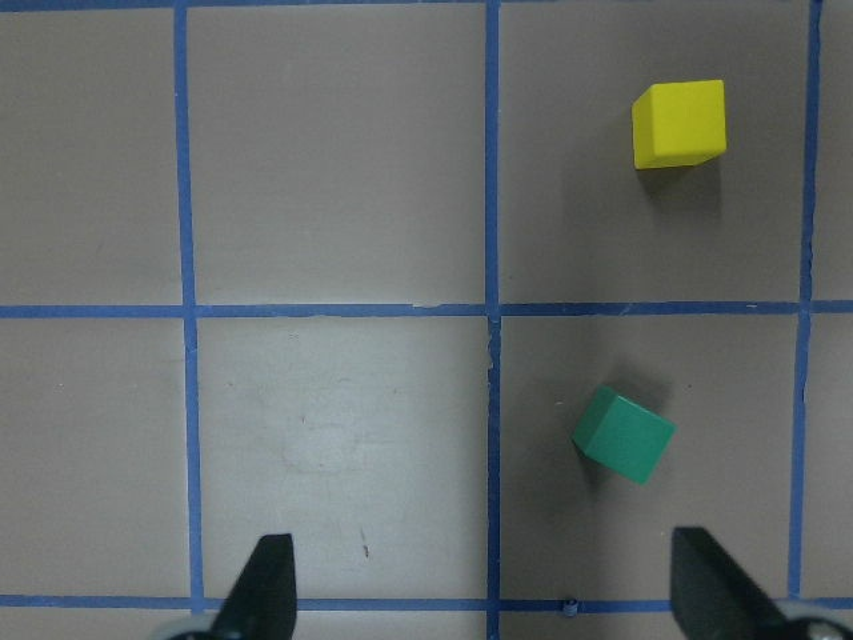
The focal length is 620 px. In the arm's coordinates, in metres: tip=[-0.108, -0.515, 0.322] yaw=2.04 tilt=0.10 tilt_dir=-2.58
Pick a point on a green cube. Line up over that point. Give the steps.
Green cube: pixel (620, 434)
Where the gripper would land: (453, 388)
Error right in the picture ≈ 0.116 m
Error up in the picture ≈ -0.028 m
Picture right, in the arm's axes = (cos(yaw), sin(yaw)) = (cos(2.04), sin(2.04)) = (-0.452, 0.892)
Picture up, in the arm's axes = (-sin(yaw), cos(yaw)) = (-0.892, -0.452)
Move = error right × picture right + error up × picture up = 0.116 × (-0.452, 0.892) + (-0.028) × (-0.892, -0.452) = (-0.027, 0.116) m
New position = tip + move = (-0.108, -0.515) + (-0.027, 0.116) = (-0.135, -0.399) m
Distance to move = √((-0.027)² + 0.116²) = 0.119 m
Lined up already (within 0.02 m)? 0.119 ≥ 0.02, so no
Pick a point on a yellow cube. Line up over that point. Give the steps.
Yellow cube: pixel (680, 116)
Where the gripper would land: (453, 388)
Error right in the picture ≈ 0.158 m
Error up in the picture ≈ 0.190 m
Picture right, in the arm's axes = (cos(yaw), sin(yaw)) = (cos(2.04), sin(2.04)) = (-0.452, 0.892)
Picture up, in the arm's axes = (-sin(yaw), cos(yaw)) = (-0.892, -0.452)
Move = error right × picture right + error up × picture up = 0.158 × (-0.452, 0.892) + 0.190 × (-0.892, -0.452) = (-0.241, 0.055) m
New position = tip + move = (-0.108, -0.515) + (-0.241, 0.055) = (-0.349, -0.460) m
Distance to move = √((-0.241)² + 0.055²) = 0.247 m
Lined up already (within 0.02 m)? 0.247 ≥ 0.02, so no
